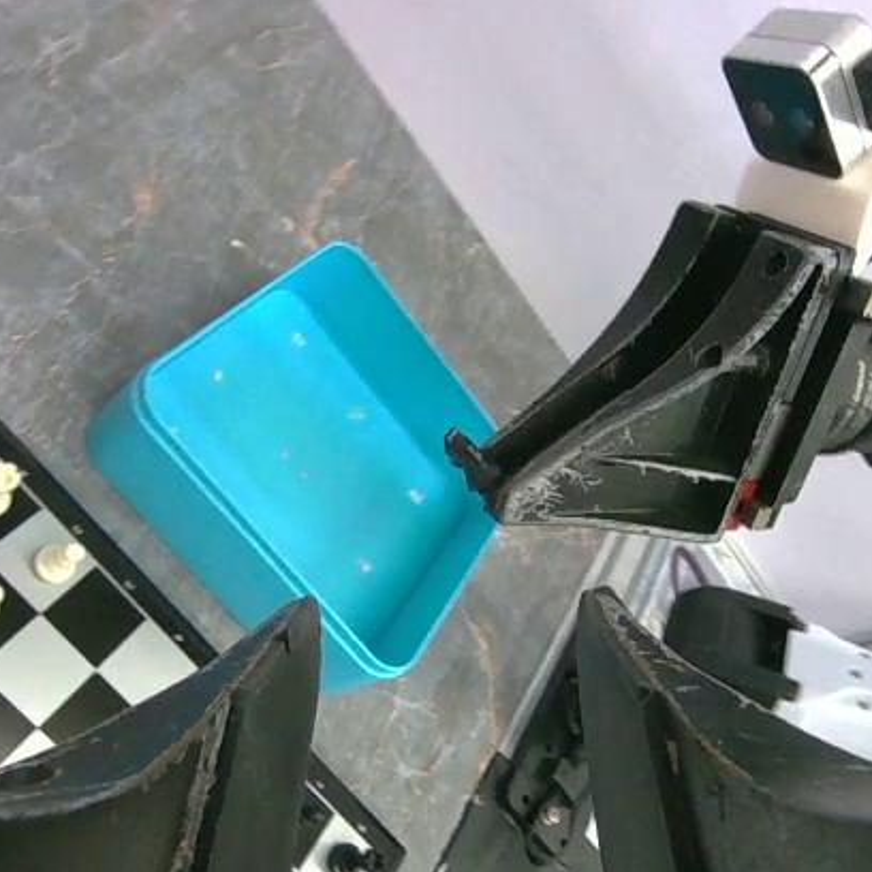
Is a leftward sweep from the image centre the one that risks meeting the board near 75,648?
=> yes
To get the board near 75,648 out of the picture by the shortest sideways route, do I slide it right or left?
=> left
